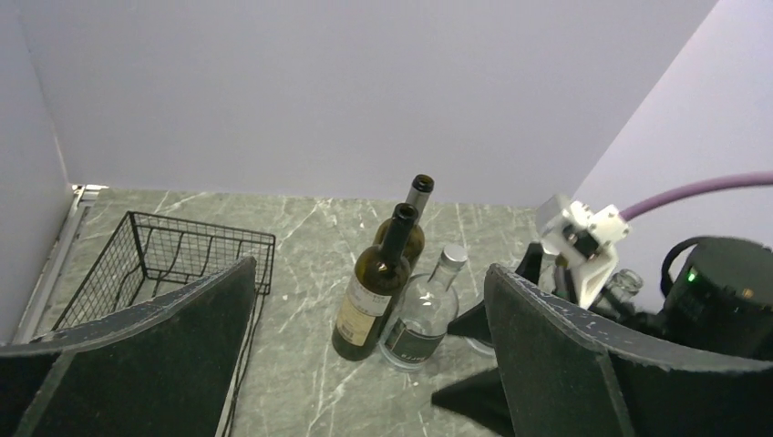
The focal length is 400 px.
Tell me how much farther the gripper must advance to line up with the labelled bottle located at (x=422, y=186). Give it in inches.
About 11.0 in along the axis.
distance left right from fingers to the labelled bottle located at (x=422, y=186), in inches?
Maybe 2.0 in to the right.
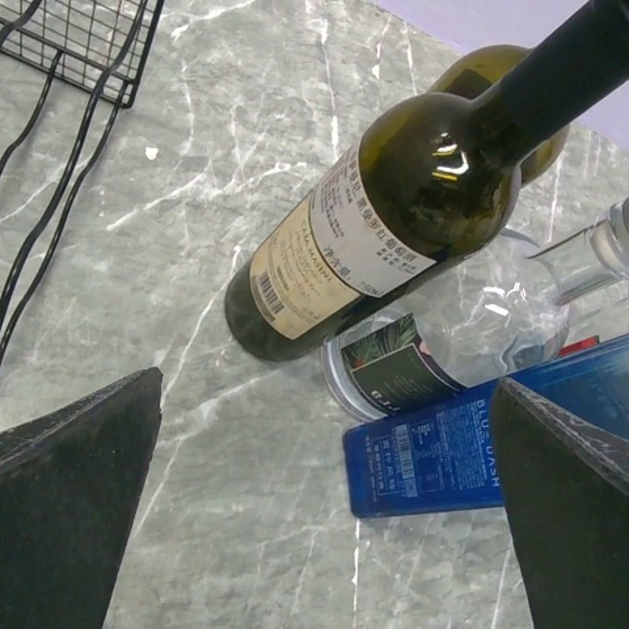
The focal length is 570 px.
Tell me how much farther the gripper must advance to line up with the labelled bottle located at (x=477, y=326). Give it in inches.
About 4.1 in along the axis.
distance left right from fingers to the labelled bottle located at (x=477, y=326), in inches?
Maybe 2.9 in to the right.
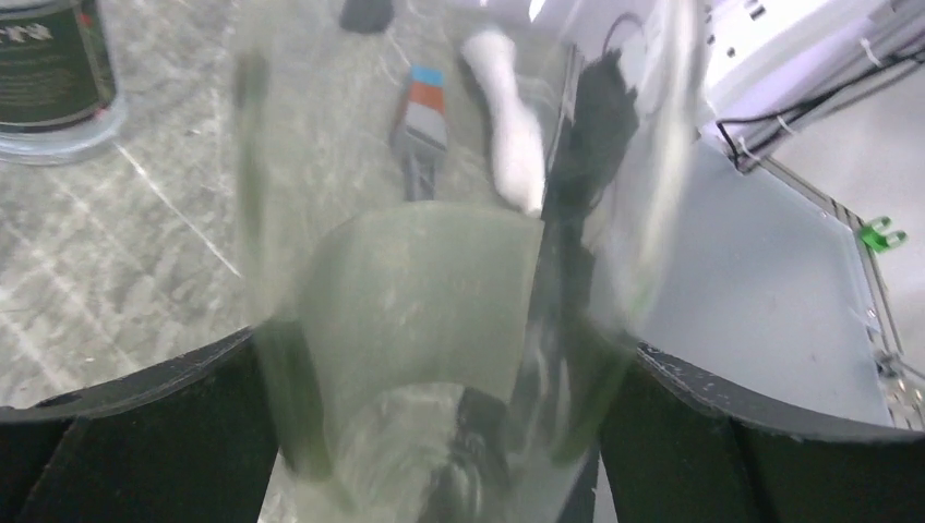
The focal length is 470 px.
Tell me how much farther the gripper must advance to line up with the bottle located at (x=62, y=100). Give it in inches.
About 5.8 in along the axis.
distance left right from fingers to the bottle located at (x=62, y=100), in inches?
Maybe 8.4 in to the left.
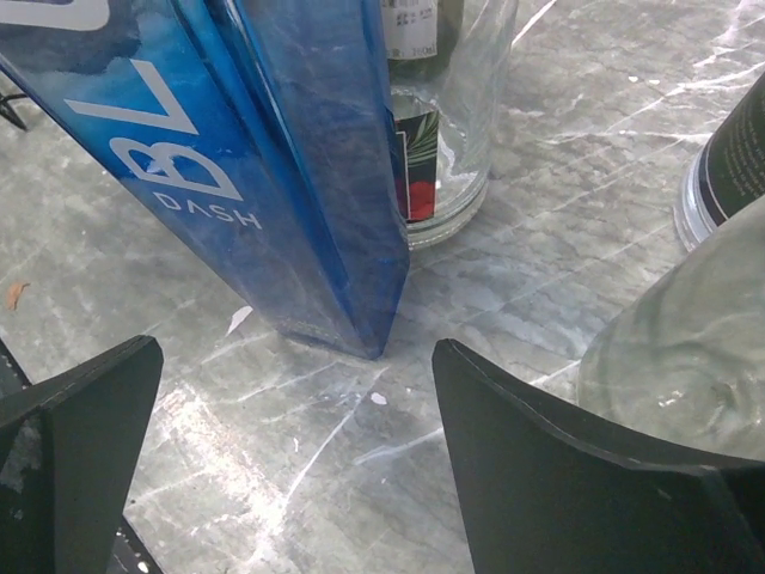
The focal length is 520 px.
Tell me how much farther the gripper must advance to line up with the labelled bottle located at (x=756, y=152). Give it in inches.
About 3.0 in along the axis.
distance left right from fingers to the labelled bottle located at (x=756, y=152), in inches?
Maybe 6.6 in to the right.
